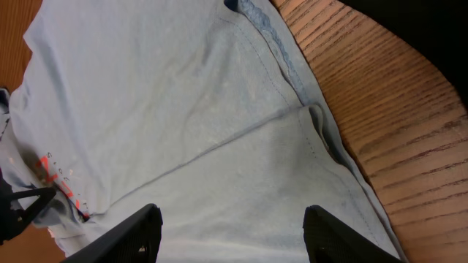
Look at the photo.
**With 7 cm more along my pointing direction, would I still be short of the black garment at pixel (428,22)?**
no

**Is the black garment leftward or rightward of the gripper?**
right

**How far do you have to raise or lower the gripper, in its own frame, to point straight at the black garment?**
up: 7.2 cm

